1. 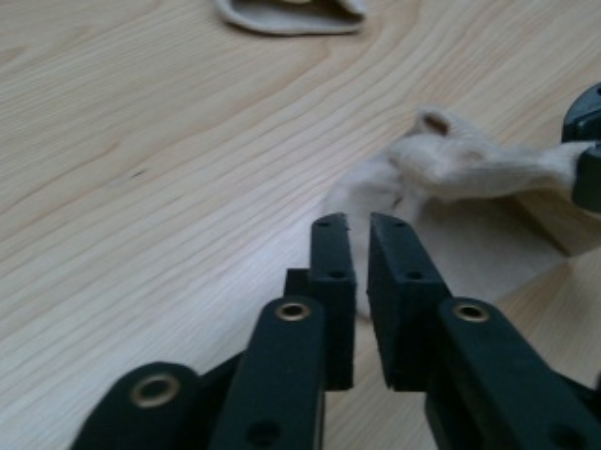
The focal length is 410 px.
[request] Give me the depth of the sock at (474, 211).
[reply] 15.9cm
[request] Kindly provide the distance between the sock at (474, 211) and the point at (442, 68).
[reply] 11.4cm
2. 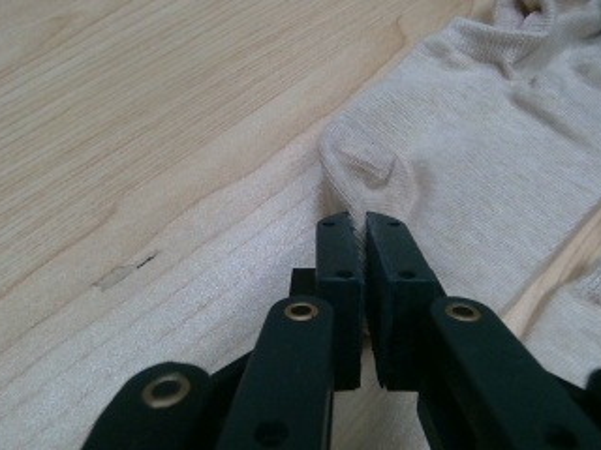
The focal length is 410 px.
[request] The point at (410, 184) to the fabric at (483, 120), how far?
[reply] 4.0cm
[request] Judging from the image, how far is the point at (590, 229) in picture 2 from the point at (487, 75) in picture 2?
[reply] 6.6cm
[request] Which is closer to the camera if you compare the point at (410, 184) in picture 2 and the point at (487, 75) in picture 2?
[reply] the point at (410, 184) in picture 2
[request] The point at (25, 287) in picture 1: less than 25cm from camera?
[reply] yep
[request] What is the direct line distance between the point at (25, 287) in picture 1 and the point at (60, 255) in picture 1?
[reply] 1.5cm
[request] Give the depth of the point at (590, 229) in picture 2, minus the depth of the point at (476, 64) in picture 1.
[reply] -12.6cm
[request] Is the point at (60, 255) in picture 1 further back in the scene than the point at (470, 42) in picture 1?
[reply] nope
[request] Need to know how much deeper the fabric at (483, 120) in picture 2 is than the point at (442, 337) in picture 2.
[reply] 6.4cm
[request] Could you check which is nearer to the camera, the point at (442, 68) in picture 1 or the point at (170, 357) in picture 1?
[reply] the point at (170, 357) in picture 1
